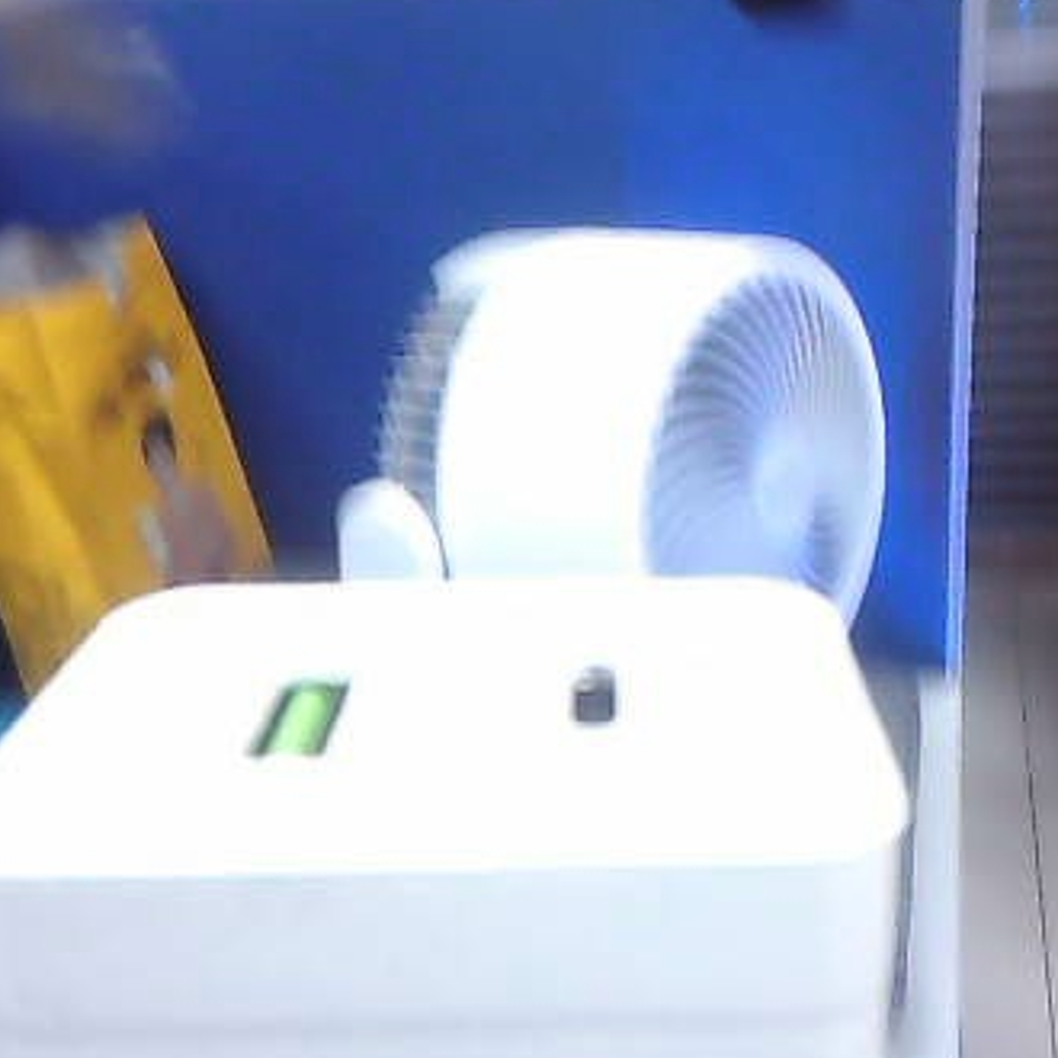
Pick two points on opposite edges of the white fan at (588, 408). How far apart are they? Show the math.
Physical size ≈ 22.0 cm
Endpoints: (389, 392), (884, 433)
Apparent size = √((884 − 389)² + (433 − 392)²) = 497 px
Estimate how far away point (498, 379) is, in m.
0.568
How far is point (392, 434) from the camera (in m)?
0.617
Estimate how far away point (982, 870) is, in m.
1.878
